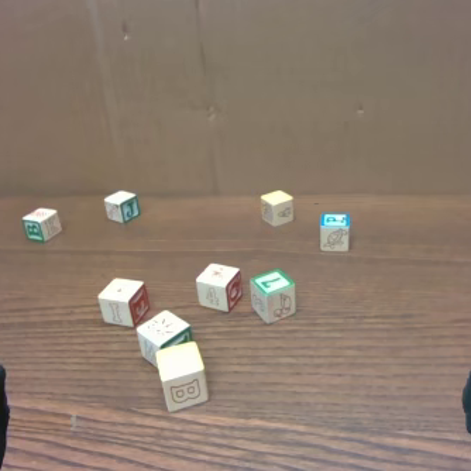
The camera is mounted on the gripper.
Input: Longest visible extent of the pale yellow cube @ [181, 364]? Tell me briefly.
Output: Approximately 0.042 metres.
Input: For a 0.057 metres opening, is the pale yellow cube @ [181, 364] narrow enough? (yes/no)
Output: yes
Input: Please report the distance between the lens and the pale yellow cube @ [181, 364]. Tell me briefly.
Output: It's 0.313 metres away.
